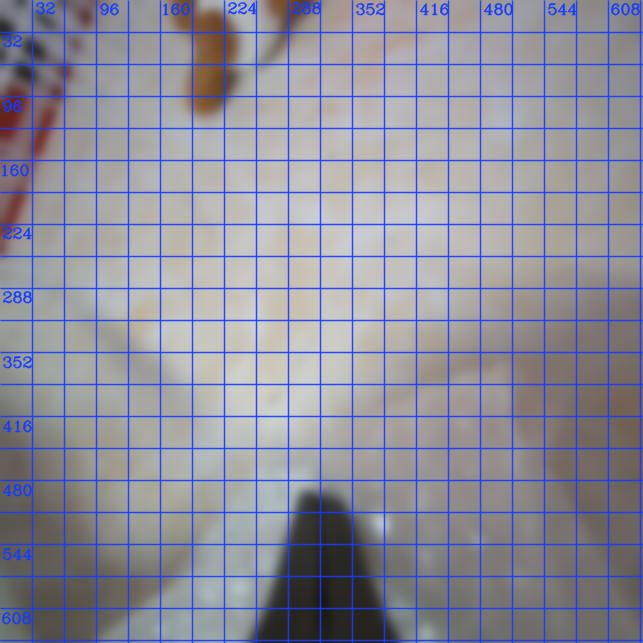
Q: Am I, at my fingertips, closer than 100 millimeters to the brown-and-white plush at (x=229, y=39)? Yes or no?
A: No.
